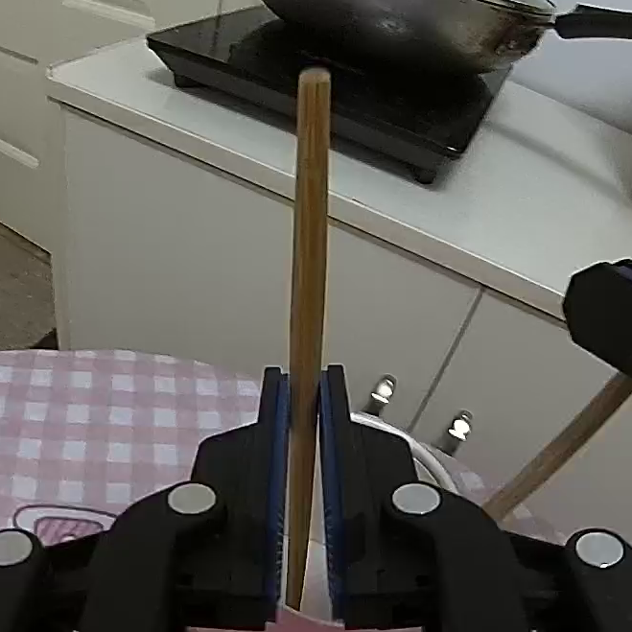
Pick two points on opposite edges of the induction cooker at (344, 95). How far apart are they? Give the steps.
Real size ≈ 27.6 cm
Edge pixels: (150, 47), (477, 129)
Apparent size = √((477 - 150)² + (129 - 47)²) = 337 px
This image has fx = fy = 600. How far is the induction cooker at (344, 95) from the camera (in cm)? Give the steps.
Depth = focal length · real size / apparent size = 600 · 27.6 / 337 = 49.1 cm
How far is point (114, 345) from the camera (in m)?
0.594
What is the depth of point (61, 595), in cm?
6.2
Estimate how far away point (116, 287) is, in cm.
55.0
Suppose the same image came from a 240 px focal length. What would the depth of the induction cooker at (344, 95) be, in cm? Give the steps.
Depth = focal length · real size / apparent size = 240 · 27.6 / 337 = 19.7 cm
